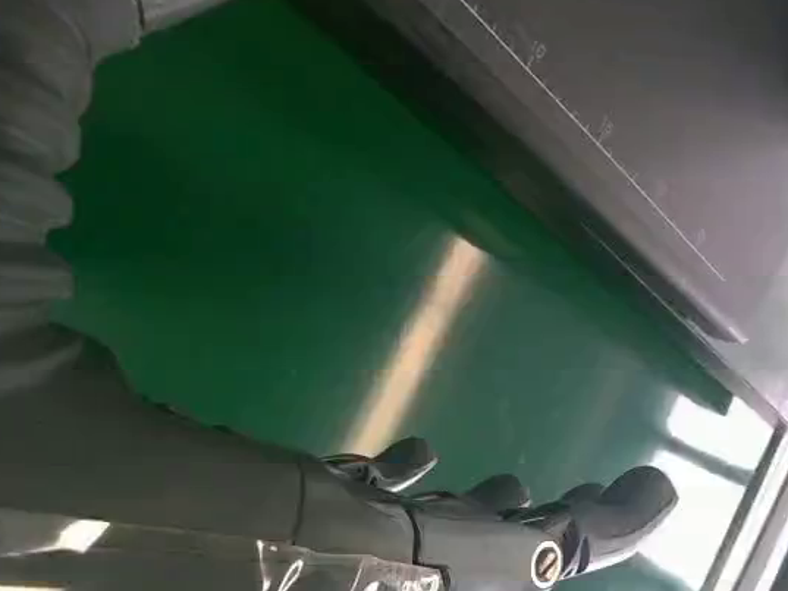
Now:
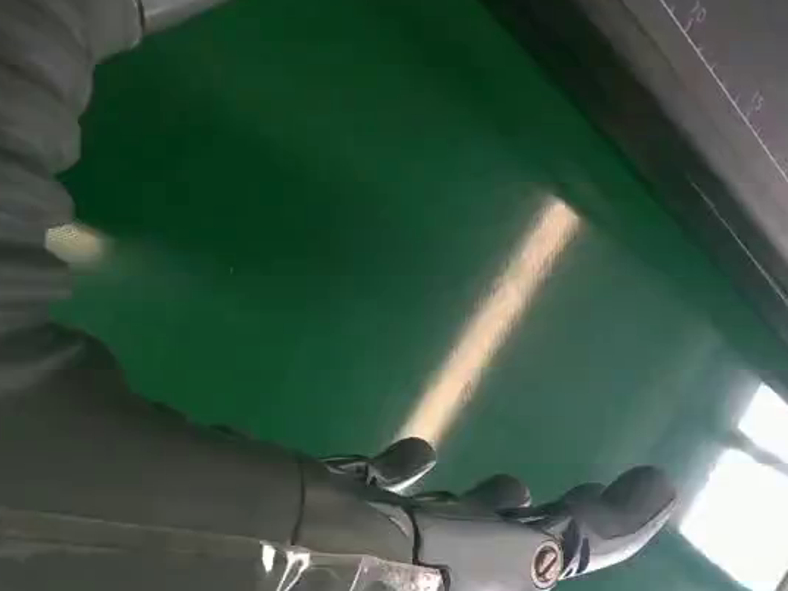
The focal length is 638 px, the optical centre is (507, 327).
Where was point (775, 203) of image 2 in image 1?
[640, 220]
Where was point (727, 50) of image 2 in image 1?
[573, 86]
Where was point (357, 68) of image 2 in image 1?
[219, 125]
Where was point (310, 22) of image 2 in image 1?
[165, 85]
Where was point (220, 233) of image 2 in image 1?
[90, 301]
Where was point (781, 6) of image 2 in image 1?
[619, 43]
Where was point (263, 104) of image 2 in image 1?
[123, 169]
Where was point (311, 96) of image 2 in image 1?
[174, 156]
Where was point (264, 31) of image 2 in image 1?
[117, 97]
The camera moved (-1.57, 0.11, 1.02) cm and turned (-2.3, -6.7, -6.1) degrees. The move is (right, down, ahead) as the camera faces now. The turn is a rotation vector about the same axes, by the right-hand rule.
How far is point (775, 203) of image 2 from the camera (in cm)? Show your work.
Same point in image 1: (640, 220)
Lens distortion: small
Corrected for the turn = (640, 220) rotated by (2.3, 6.7, 6.1) degrees = (734, 209)
Shift in x = 734 - 775 = -41 px
Pixels from centre = 734 - 507 = 227 px
Depth = (focal length × move right - pixels from centre × move ahead) / shift = (638 × (-1.57) - 227 × 1.02) / (-41) = (-1001.66 - 231.54) / (-41) = -1233.2 / (-41) = 30.1 cm
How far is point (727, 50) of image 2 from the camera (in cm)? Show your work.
Same point in image 1: (573, 86)
Lens distortion: small
Corrected for the turn = (573, 86) rotated by (2.3, 6.7, 6.1) degrees = (679, 63)
Shift in x = 679 - 727 = -48 px
Pixels from centre = 679 - 507 = 172 px
Depth = (focal length × move right - pixels from centre × move ahead) / shift = (638 × (-1.57) - 172 × 1.02) / (-48) = (-1001.66 - 175.44) / (-48) = -1177.1 / (-48) = 24.5 cm
